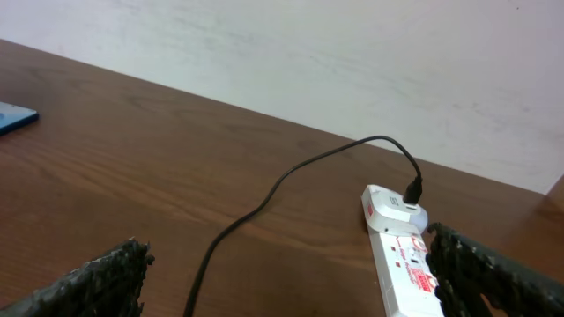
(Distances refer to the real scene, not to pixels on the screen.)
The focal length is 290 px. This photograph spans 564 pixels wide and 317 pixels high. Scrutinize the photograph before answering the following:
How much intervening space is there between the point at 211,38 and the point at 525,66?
58.3 centimetres

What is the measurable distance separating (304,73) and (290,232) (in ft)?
1.160

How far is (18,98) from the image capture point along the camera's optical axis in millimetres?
429

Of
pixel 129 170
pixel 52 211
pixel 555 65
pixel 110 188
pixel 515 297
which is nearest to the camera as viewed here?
pixel 515 297

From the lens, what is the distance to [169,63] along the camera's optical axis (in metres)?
0.605

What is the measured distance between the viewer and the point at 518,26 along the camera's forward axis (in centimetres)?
48.1

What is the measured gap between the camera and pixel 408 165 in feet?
1.760

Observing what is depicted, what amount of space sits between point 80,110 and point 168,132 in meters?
0.140

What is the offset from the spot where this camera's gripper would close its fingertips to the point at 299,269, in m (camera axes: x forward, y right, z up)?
(0.193, 0.020, -0.078)

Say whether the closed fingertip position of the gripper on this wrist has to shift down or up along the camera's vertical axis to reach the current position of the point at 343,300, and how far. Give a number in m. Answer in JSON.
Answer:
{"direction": "down", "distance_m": 0.101}

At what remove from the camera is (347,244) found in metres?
0.331

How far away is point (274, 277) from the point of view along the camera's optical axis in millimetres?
273

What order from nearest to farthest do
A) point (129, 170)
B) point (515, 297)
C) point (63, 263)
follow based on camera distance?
point (515, 297) < point (63, 263) < point (129, 170)

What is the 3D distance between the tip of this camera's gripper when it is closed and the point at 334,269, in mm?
226

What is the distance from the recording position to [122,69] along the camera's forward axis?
628 millimetres

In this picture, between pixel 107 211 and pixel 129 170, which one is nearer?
pixel 107 211

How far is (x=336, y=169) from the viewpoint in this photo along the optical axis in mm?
464

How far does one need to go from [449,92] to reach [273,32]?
1.172 feet

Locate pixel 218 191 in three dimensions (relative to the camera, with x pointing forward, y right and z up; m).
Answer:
(0.358, -0.076, -0.043)

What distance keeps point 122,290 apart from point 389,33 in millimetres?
563

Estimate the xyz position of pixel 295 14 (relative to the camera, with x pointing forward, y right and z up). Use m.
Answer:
(0.523, 0.030, 0.262)

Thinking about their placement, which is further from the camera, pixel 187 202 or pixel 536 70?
pixel 536 70

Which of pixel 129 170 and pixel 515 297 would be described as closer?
pixel 515 297

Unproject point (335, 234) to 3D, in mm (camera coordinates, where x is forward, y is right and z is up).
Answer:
(339, 67, -92)

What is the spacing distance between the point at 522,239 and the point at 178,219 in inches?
19.12

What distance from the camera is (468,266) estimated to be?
0.250 feet

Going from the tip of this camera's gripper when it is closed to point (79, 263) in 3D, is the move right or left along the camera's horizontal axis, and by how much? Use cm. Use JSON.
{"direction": "left", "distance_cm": 17.0}
